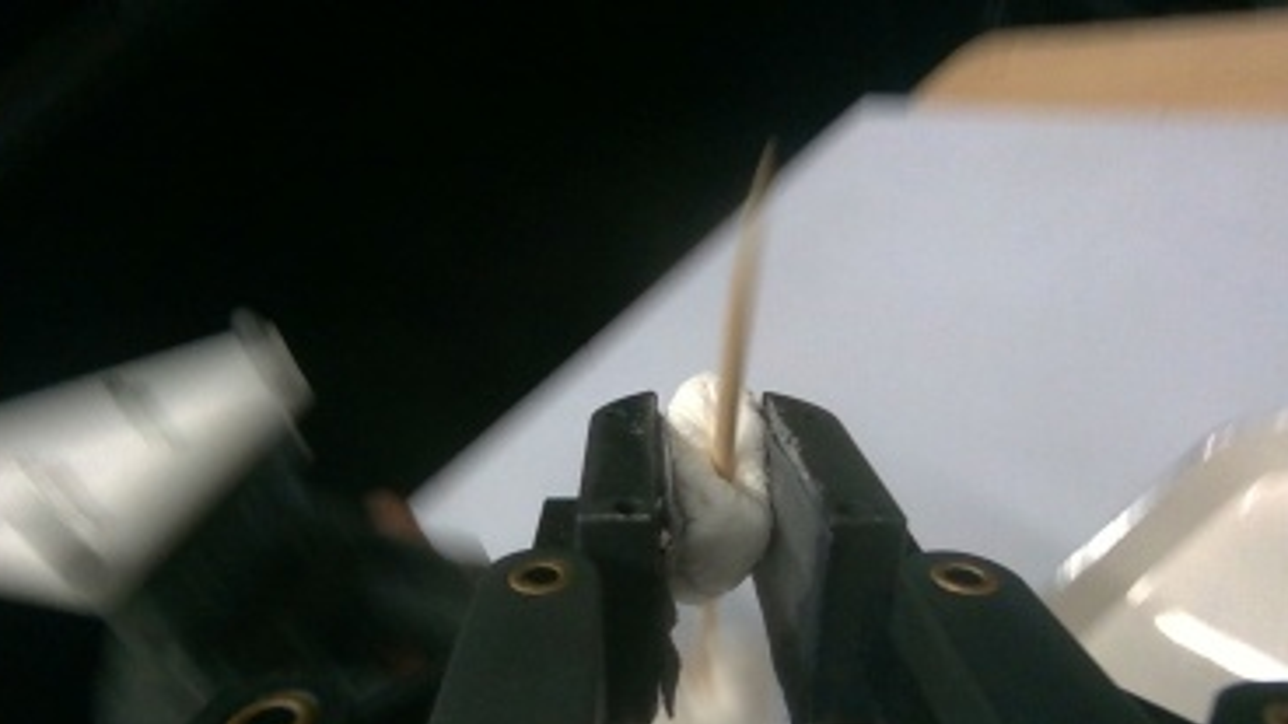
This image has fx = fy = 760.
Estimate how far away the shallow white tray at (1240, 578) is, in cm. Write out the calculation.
Actual size ≈ 7.2 cm
Edge pixels: (1209, 438), (1209, 708)
Apparent size = 708 − 438 = 270 px
Distance from the camera = focal length × actual size / apparent size = 760 × 7.2 / 270 = 20.3 cm
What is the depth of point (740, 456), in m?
0.10
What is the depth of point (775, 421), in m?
0.10
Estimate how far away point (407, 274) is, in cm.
88.5
